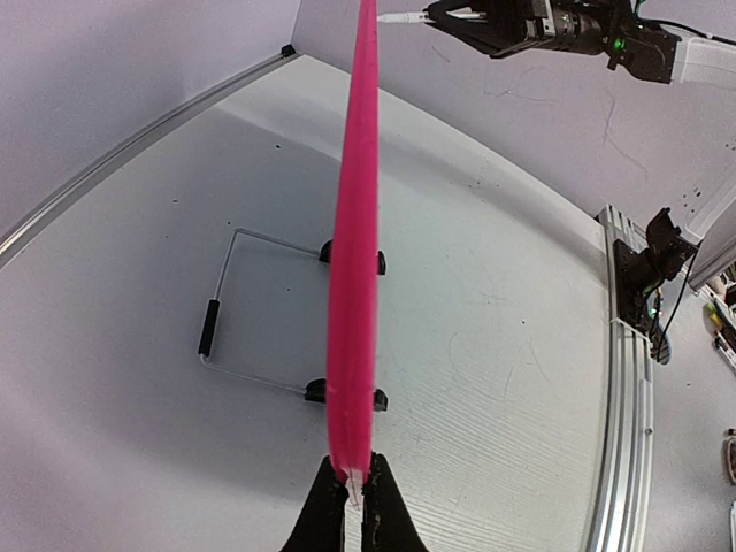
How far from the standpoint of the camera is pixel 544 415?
0.396 m

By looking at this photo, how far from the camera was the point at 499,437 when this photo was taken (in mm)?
367

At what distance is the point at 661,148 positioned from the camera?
1.882 ft

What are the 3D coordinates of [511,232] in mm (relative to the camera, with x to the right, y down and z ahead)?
(234, -56, 568)

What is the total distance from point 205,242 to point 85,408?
0.699 feet

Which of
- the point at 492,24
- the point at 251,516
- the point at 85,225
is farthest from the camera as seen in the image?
the point at 85,225

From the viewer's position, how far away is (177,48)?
46.3 cm

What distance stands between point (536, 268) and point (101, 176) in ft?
2.002

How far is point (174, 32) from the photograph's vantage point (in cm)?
43.7

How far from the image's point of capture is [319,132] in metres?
0.570

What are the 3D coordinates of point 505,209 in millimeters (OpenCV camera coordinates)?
(238, -96, 599)

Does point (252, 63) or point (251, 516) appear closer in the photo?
point (251, 516)

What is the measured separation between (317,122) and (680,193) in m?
0.730

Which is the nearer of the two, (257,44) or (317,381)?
(317,381)

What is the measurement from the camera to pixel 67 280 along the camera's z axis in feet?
1.060

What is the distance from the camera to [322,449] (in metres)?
0.315

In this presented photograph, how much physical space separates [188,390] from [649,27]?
0.572 metres

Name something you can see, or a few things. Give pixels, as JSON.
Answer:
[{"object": "wire stand", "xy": [209, 328]}]
